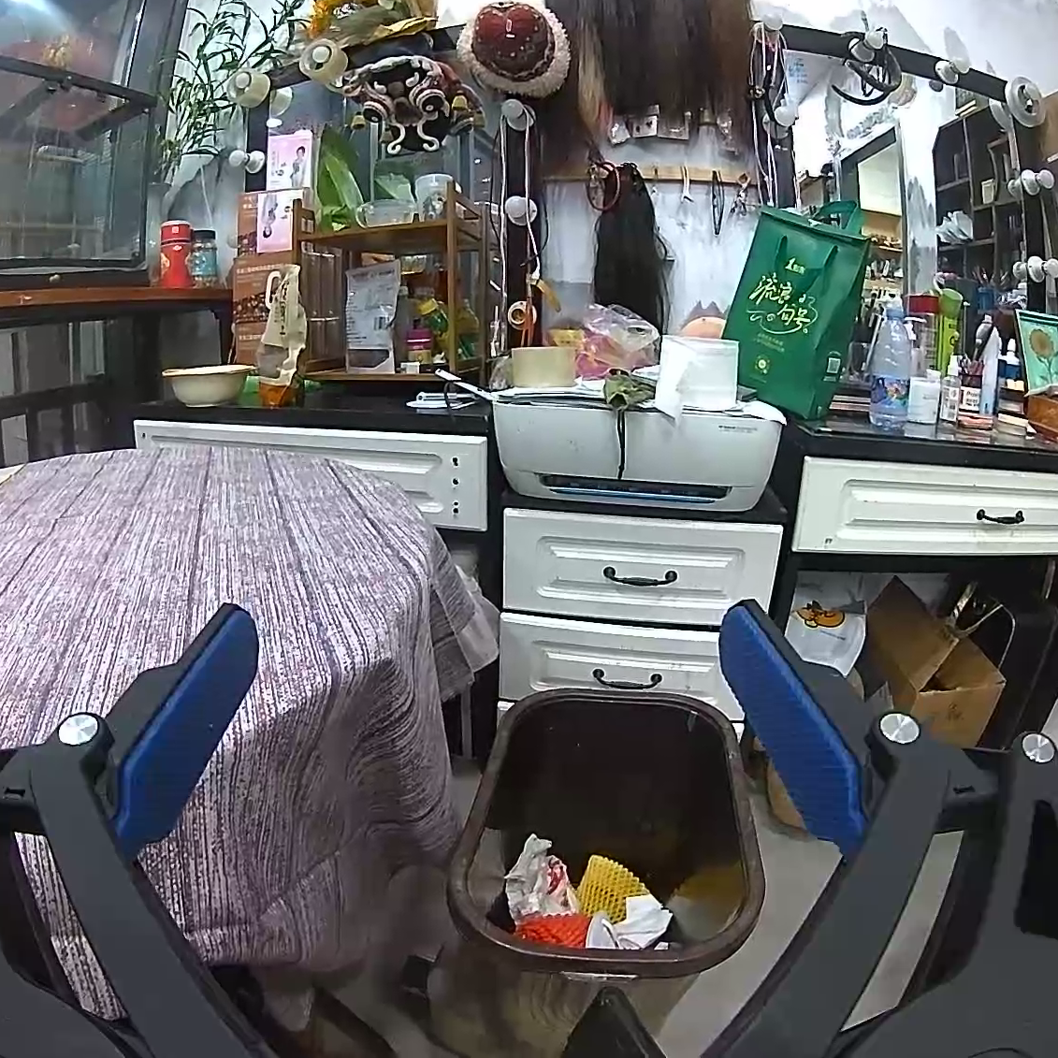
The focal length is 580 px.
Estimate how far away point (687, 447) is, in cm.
75.4
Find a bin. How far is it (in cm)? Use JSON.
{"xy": [637, 781], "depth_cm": 51.2}
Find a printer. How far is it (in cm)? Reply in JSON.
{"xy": [564, 443], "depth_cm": 80.7}
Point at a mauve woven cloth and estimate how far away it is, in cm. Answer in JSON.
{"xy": [92, 566], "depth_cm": 38.1}
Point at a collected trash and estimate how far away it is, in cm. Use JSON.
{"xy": [554, 916], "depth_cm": 40.2}
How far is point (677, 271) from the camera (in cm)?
113.2
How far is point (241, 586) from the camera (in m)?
0.38
